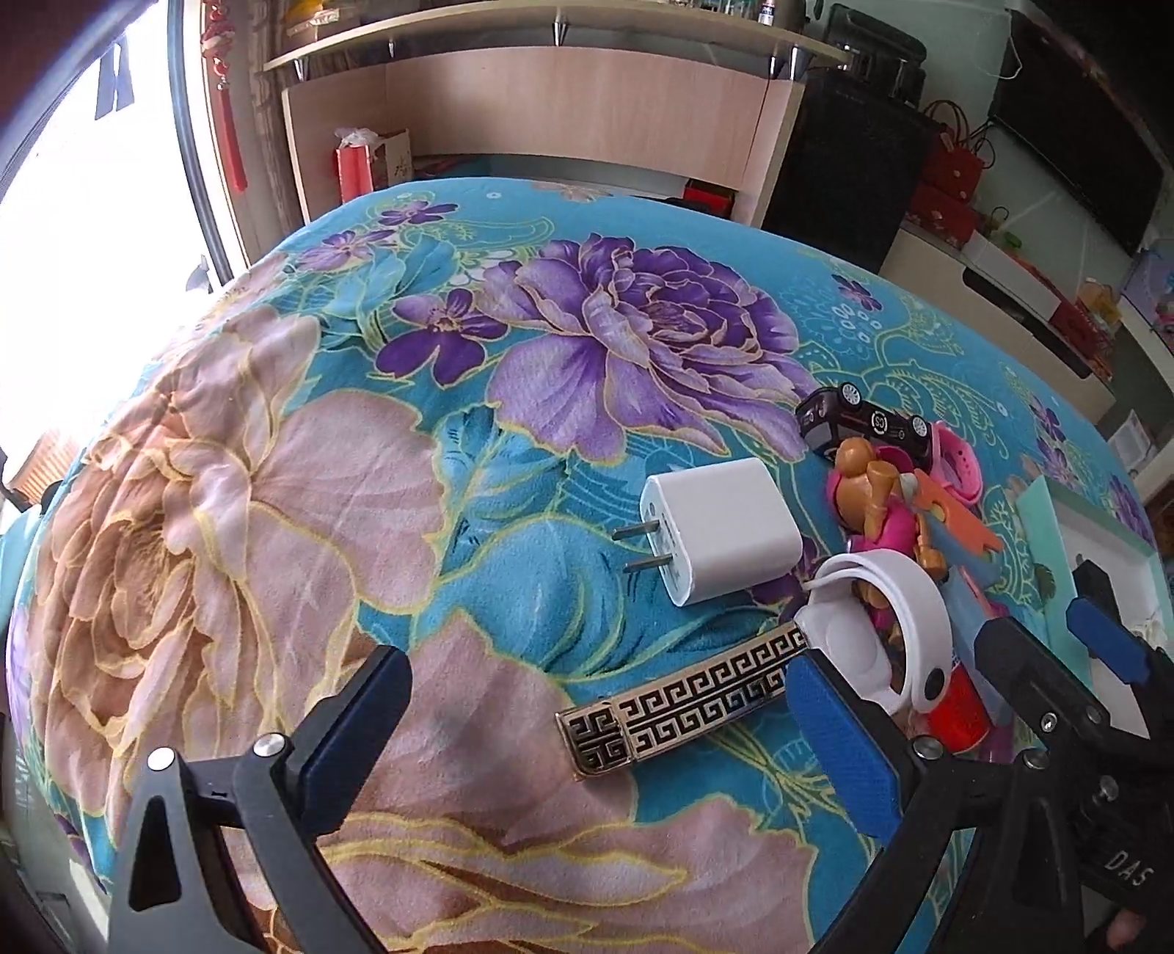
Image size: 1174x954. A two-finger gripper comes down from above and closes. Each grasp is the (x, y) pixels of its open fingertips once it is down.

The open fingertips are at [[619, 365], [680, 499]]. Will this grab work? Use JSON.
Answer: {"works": false, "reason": "finger_hits_object"}

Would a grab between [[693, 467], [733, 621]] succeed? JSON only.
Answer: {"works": true}

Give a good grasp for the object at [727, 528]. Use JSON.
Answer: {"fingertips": [[666, 469], [730, 628]]}

